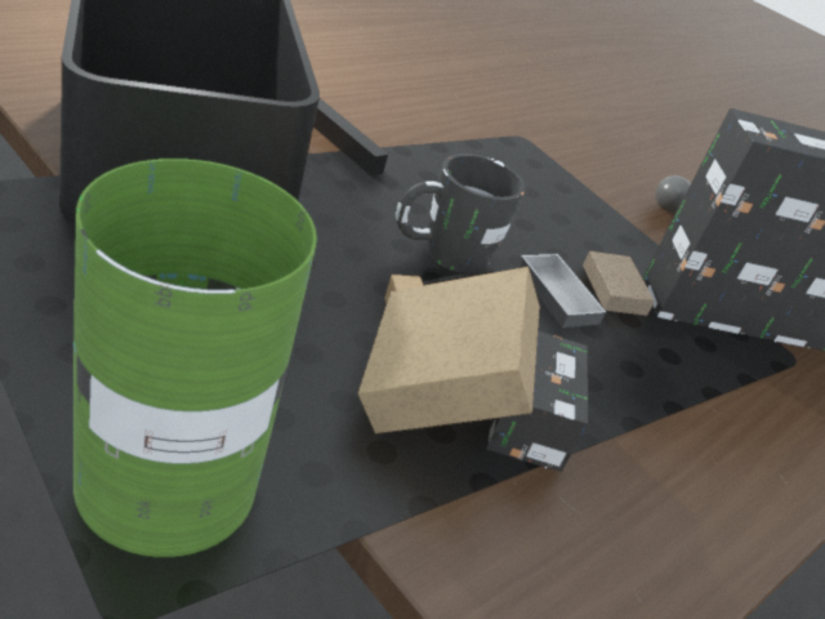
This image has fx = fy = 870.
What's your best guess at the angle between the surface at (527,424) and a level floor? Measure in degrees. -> 90
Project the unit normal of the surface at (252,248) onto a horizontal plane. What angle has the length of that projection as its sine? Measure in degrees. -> 90
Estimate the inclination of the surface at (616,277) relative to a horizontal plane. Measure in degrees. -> 0
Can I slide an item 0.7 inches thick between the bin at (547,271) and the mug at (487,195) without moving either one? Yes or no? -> Yes.
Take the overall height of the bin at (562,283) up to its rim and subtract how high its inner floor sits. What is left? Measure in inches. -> 0.5
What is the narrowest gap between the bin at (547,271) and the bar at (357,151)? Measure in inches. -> 6.8
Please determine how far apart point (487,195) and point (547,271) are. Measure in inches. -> 3.5
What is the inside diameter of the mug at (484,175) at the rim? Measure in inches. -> 2.6
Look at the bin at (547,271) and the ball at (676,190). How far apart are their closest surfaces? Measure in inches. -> 8.4
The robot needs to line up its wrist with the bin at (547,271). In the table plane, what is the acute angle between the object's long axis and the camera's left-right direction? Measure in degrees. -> 67
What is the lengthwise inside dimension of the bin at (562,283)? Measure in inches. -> 3.1
